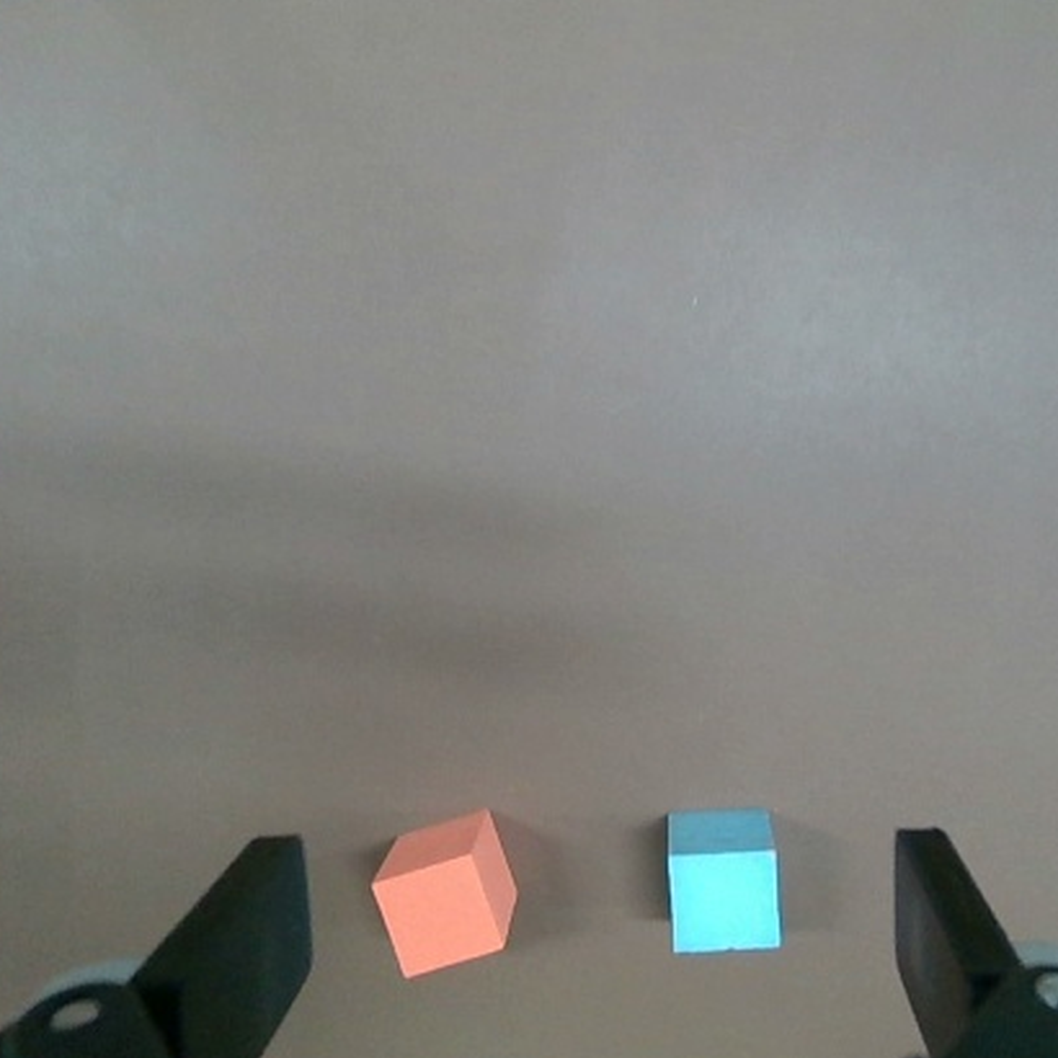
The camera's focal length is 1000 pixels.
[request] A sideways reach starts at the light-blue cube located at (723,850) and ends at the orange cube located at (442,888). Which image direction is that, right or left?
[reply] Left
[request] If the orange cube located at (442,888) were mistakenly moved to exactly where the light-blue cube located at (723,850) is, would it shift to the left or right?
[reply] Right
